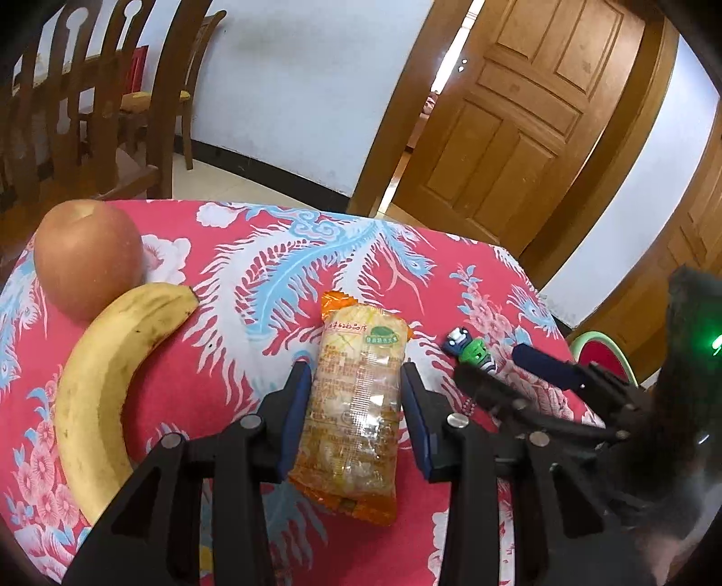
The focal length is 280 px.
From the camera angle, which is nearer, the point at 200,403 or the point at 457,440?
the point at 457,440

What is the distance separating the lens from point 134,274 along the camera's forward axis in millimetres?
119

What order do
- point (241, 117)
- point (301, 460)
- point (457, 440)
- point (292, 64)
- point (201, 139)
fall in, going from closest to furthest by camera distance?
point (457, 440) → point (301, 460) → point (292, 64) → point (241, 117) → point (201, 139)

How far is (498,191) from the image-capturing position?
3.910 feet

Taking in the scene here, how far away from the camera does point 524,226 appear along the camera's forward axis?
118.3cm

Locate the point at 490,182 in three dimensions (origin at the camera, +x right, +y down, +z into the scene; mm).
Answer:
(670, -584, 1196)

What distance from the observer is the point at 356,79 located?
0.84 metres

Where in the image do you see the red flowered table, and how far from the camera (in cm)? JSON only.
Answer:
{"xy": [280, 252], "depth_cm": 20.1}

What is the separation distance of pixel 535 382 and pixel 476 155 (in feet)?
4.36

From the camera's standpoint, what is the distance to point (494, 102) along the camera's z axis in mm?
966

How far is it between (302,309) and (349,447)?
99 millimetres

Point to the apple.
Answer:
[87,256]

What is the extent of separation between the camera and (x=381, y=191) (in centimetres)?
124.6

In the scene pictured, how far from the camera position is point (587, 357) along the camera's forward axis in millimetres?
345

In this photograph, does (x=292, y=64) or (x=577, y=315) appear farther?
(x=577, y=315)

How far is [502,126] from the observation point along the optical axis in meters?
1.01

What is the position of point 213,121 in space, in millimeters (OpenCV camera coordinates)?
(-778, -951, 1123)

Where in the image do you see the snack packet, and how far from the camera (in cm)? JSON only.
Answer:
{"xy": [357, 405], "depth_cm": 10.3}

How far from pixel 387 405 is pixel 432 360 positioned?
3.29 inches

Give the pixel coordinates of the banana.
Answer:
[113,382]

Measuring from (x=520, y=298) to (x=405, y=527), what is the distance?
27.0 centimetres
